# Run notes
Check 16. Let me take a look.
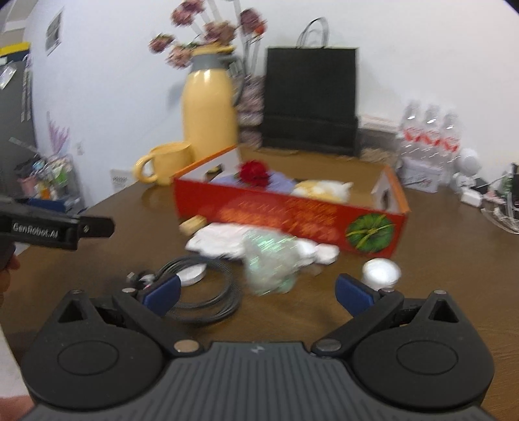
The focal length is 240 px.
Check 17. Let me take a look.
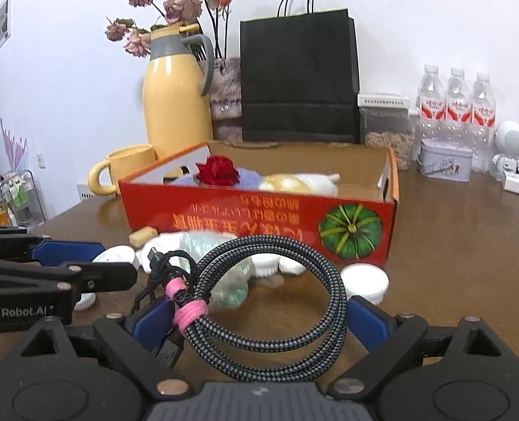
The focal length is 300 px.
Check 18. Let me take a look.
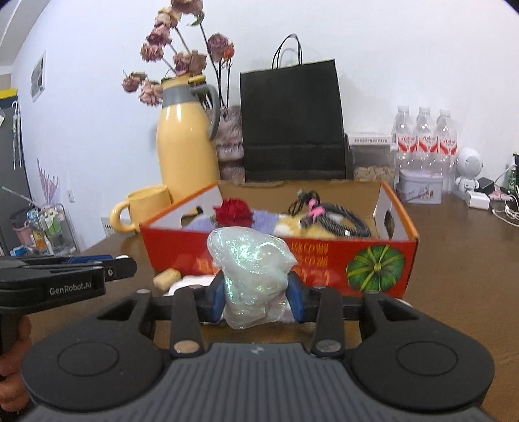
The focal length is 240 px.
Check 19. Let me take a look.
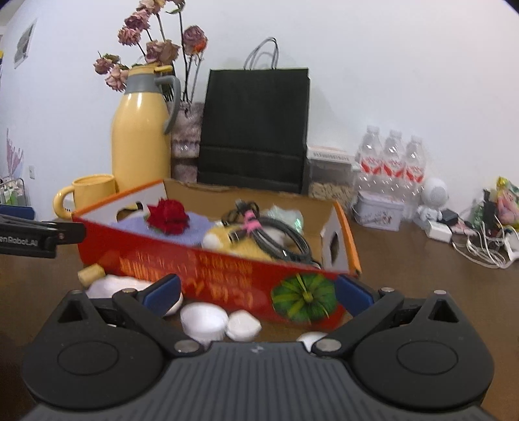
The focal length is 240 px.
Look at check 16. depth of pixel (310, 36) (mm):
562
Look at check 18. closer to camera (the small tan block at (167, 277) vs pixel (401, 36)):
small tan block at (167, 277)
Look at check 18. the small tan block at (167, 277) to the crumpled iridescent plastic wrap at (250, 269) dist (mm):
199
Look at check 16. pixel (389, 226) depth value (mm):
258
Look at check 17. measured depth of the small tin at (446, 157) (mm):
489
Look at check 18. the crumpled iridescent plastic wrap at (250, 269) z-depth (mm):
128
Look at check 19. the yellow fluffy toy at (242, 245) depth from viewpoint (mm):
255
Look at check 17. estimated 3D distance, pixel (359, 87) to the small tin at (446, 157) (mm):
256
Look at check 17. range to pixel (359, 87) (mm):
619
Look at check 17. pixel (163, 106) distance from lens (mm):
544
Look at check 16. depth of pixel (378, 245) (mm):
275
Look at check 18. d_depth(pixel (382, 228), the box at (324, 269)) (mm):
108
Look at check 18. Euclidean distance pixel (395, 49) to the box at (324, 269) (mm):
631
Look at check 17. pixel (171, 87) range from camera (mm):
533
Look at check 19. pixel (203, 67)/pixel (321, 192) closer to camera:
pixel (321, 192)
